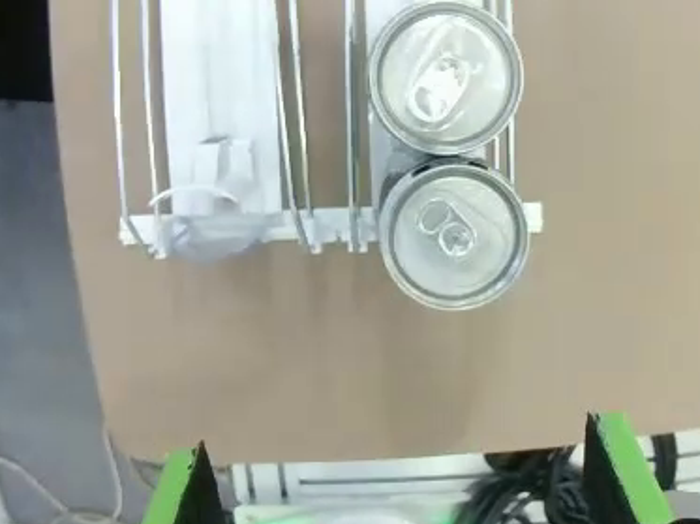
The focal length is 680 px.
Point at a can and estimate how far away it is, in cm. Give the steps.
Position in the image: (445, 62)
Edges: (368, 78), (522, 78)
Size in pixels = 522 - 368 = 154 px
Physical size ≈ 5.4 cm
Depth = focal length × physical size / size in pixels = 680 × 5.4 / 154 = 23.8 cm
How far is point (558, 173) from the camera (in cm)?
38.4
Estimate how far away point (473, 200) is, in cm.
24.0
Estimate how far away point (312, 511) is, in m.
0.585
